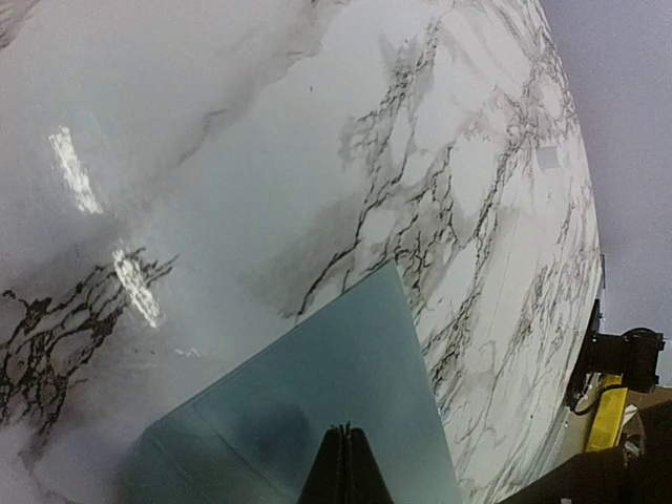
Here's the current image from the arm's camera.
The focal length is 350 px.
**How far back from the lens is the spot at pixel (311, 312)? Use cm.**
Approx. 12.1 centimetres

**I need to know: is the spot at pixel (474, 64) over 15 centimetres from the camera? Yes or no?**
Yes

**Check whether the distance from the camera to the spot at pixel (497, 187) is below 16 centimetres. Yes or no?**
No

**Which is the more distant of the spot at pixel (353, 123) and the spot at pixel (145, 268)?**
The spot at pixel (353, 123)

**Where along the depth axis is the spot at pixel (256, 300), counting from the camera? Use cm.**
Approx. 10.7 centimetres

